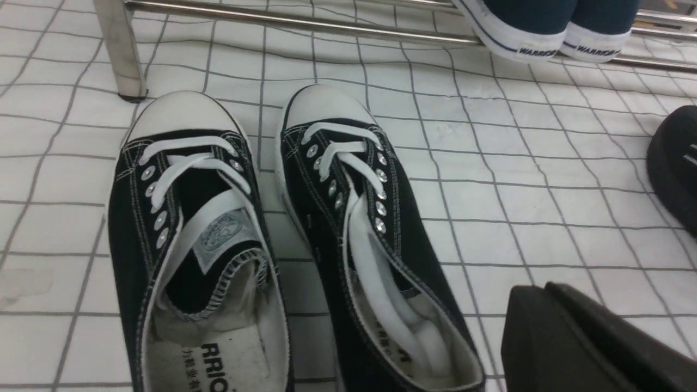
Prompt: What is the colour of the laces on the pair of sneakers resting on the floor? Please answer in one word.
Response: White

Prompt: How far is the shoes at pixel [133, 225] from where the picture was taken? (Unit: centimetres) A rough figure will do. Digits only.
Response: 25

Prompt: Of the spot at [439, 340] and the spot at [612, 65], which is a longer way from the camera?
Response: spot at [612, 65]

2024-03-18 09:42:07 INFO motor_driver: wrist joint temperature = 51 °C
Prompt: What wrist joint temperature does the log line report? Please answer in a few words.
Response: 51 °C

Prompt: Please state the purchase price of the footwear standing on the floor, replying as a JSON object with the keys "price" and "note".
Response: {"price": null, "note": "The purchase price cannot be determined from the photo."}

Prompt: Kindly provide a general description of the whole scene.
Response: A pair of lace-up canvas sneakers stands on a tiled floor, in front of a low metal rack holding further footwear. Another dark item is partly visible at the right edge, and a dark object, possibly part of a gripper, occupies the lower right corner.

Prompt: Please estimate how far the shoes at pixel [133, 225] lies from the spot at [612, 65]. (Unit: centimetres) A rough figure will do. Digits only.
Response: 58

